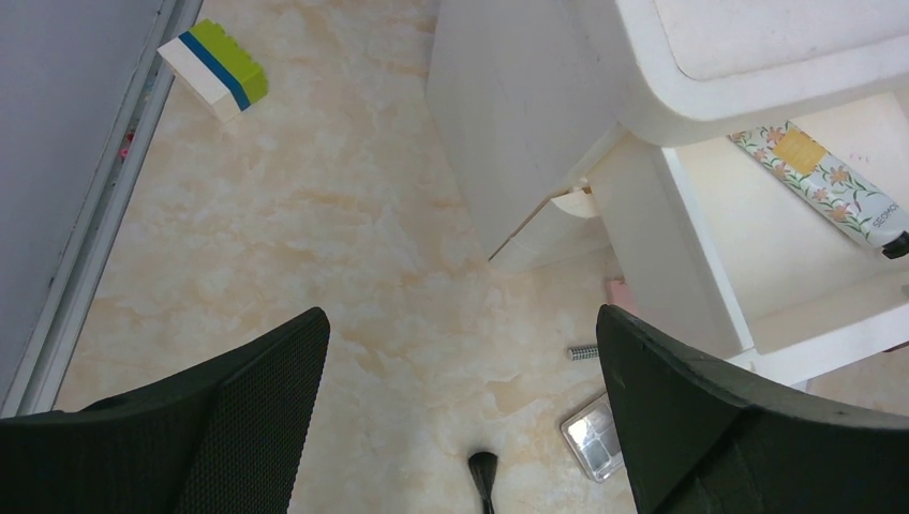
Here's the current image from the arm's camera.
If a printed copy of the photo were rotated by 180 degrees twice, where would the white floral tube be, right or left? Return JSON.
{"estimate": "right"}
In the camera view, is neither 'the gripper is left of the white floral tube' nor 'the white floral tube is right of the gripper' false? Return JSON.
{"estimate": "yes"}
